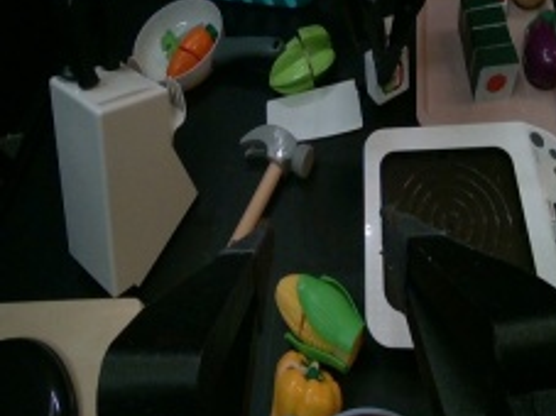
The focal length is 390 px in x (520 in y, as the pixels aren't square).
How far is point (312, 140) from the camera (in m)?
0.39
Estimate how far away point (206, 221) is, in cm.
36.5
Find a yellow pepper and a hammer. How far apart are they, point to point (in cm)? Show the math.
Yellow pepper: at (307, 395), depth ~ 24.8 cm
Hammer: at (275, 143), depth ~ 36.5 cm
Offset across the image ~ 13.3 cm
Depth offset = 36.5 - 24.8 = 11.7 cm
Distance = sqrt(offset across the image**2 + depth offset**2) = sqrt(13.3**2 + 11.7**2) = 17.7 cm
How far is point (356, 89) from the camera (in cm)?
40.2
